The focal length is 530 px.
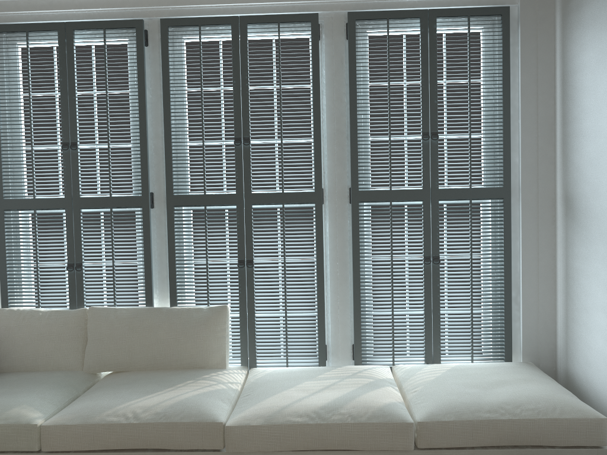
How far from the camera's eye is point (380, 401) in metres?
2.27

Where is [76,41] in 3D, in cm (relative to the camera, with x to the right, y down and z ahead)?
(-125, -102, 289)

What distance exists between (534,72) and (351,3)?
1.06 metres

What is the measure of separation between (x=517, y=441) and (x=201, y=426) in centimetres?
130

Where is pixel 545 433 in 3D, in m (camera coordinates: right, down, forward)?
(0.98, 0.84, 2.14)

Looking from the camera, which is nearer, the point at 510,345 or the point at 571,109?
the point at 571,109

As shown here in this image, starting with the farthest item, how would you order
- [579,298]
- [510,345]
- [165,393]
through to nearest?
[510,345]
[579,298]
[165,393]

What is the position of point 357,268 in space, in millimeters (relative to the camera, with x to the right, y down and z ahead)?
(294, 223, 2884)

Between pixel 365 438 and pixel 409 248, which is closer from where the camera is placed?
pixel 365 438

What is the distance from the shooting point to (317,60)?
2844mm

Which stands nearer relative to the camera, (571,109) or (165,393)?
(165,393)

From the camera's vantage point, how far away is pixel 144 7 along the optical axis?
2.88 metres

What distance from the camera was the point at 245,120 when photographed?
9.41 ft

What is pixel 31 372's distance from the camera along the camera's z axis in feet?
9.18

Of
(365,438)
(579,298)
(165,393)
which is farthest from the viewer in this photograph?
(579,298)

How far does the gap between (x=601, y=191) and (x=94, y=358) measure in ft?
8.67

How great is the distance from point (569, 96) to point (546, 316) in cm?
117

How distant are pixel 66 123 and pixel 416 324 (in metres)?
2.23

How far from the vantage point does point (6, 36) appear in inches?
117

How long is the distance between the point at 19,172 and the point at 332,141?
1751 mm

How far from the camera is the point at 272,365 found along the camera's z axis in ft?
9.61

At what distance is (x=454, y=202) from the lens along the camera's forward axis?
2865mm

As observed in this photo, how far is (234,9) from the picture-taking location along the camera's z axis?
9.46ft
